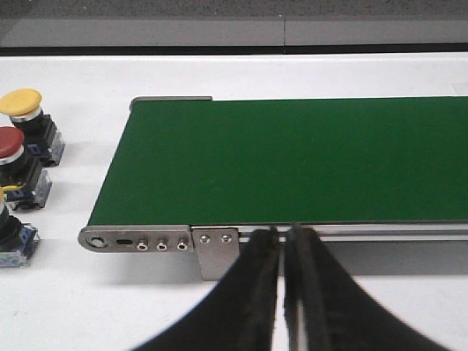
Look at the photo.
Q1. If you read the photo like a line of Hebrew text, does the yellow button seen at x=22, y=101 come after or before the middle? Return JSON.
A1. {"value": "after"}

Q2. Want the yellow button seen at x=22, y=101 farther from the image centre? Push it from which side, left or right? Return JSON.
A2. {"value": "right"}

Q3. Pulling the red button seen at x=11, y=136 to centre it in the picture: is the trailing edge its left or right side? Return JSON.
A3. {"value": "left"}

